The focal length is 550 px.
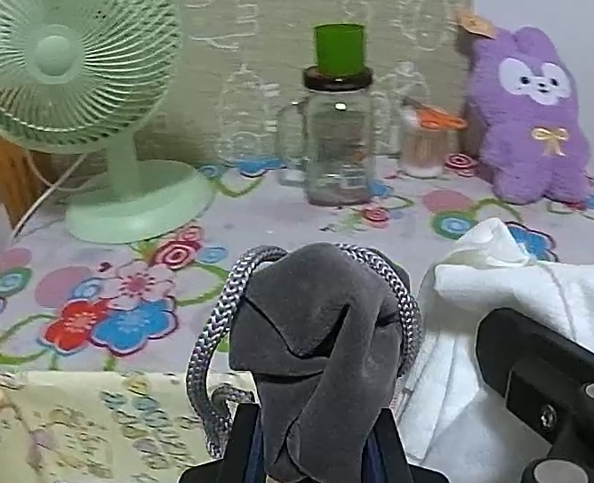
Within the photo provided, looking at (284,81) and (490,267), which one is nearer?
(490,267)

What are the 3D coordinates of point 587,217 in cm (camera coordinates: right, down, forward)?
(32.5, -3.1, 55.3)

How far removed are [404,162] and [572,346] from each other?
0.577 m

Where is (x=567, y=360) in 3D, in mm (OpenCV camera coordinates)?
(51, 22, 92)

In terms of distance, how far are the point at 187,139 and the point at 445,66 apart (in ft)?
1.131

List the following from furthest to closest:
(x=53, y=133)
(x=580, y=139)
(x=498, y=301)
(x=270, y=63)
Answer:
(x=270, y=63)
(x=580, y=139)
(x=53, y=133)
(x=498, y=301)

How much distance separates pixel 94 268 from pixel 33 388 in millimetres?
277

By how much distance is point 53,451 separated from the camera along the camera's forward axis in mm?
272

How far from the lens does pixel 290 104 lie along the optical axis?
680mm

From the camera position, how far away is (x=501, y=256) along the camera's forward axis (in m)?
0.132

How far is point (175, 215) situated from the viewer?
572 mm

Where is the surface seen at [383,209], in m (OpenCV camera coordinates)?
(0.093, -0.035, 0.581)

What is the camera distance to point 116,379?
0.248 meters

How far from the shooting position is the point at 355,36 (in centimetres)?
51.5

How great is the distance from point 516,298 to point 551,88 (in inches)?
21.76

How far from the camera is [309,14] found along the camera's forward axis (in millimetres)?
621

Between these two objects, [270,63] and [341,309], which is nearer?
[341,309]

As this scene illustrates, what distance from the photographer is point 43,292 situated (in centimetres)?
48.2

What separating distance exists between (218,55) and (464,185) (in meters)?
0.336

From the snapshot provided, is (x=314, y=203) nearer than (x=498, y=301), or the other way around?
(x=498, y=301)

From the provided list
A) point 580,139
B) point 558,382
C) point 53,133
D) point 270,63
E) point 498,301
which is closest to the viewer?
point 558,382

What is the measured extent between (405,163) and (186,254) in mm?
293

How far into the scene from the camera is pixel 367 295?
0.333ft
